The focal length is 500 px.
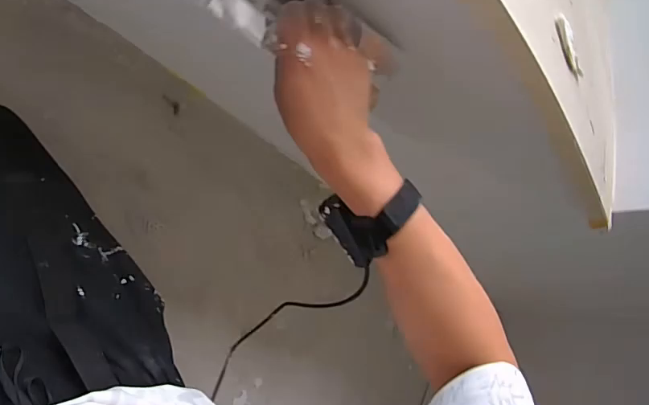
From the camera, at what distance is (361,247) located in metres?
0.428

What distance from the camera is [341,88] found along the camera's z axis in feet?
1.254

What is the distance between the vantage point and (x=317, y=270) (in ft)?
3.265

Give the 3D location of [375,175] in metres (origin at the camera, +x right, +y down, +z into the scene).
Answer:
(0.041, -0.021, 0.396)

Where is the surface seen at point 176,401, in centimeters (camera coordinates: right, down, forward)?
(-12.0, 18.3, 40.8)

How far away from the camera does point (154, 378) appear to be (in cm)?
41.8

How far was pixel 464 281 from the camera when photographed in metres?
0.392

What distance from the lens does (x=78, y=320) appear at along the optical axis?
0.390 metres

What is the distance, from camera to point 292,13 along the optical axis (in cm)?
38.5

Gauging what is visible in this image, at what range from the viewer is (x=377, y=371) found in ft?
3.648

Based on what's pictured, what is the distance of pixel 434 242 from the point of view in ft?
1.297
